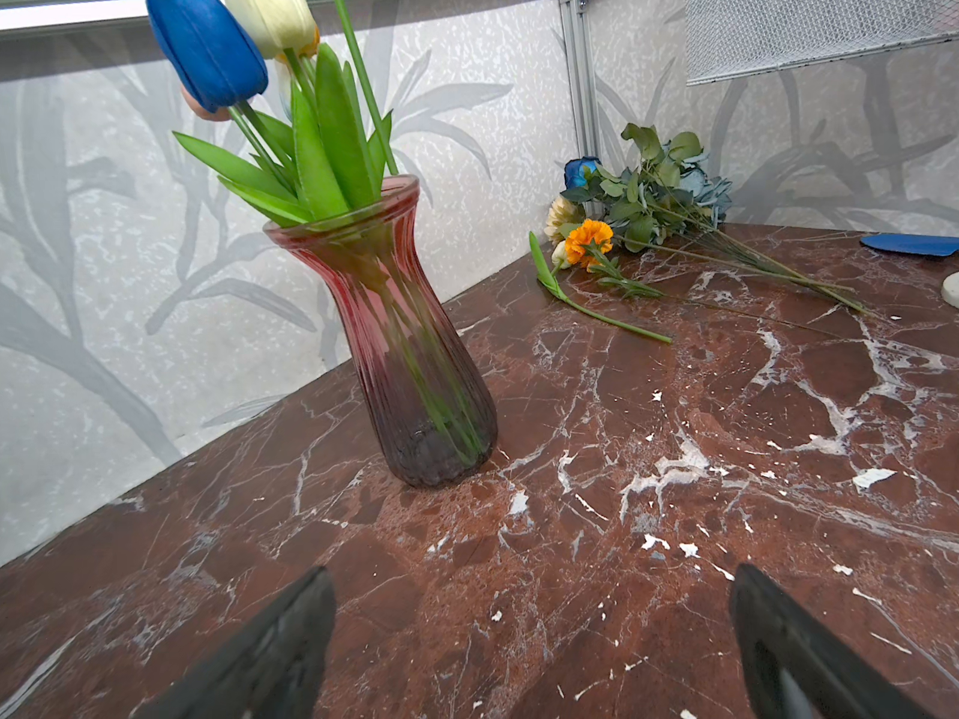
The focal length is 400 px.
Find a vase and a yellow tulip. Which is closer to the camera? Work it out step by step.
Vase: pixel (431, 409), depth ≈ 30.9 cm
Yellow tulip: pixel (279, 23), depth ≈ 18.6 cm
Compare the depths: 18.6 < 30.9
Answer: yellow tulip
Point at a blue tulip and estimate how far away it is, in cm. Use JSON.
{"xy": [207, 46], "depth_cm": 16.3}
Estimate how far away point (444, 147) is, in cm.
64.1
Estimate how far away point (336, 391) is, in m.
0.511
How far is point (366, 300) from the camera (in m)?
0.272
